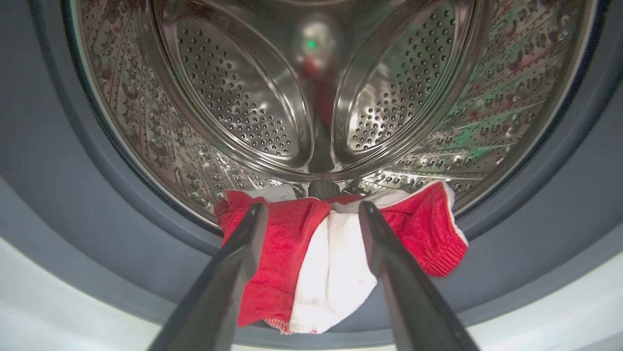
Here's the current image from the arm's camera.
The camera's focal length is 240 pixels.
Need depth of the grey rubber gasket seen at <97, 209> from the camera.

about 5.6 inches

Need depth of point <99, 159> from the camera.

about 6.1 inches

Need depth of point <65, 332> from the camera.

about 5.9 inches

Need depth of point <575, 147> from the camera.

about 4.6 inches

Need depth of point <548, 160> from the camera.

about 4.9 inches

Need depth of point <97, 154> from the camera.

about 6.1 inches

